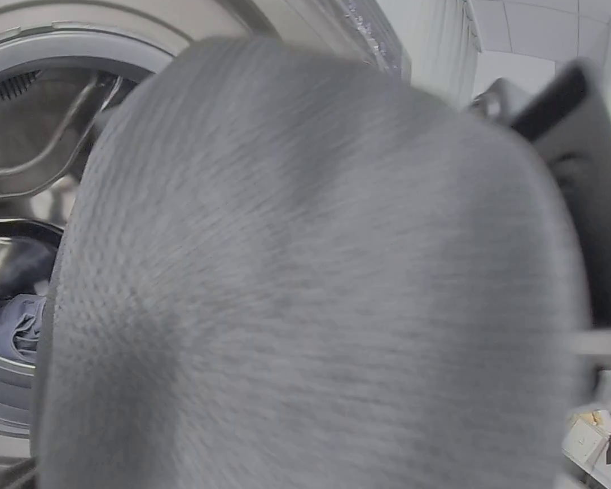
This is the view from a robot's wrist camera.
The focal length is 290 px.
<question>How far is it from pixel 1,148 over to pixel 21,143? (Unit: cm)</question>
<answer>Roughly 3 centimeters</answer>
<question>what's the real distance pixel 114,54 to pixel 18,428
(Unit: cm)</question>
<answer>Roughly 30 centimeters</answer>
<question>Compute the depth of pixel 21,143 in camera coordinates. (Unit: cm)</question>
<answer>Roughly 28 centimeters</answer>
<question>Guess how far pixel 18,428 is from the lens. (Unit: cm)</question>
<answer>Roughly 13 centimeters</answer>
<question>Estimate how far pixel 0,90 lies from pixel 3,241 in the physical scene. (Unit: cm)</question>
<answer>Roughly 30 centimeters</answer>
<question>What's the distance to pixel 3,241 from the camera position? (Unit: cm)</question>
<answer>Roughly 29 centimeters</answer>
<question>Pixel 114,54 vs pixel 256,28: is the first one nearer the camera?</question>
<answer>Yes</answer>
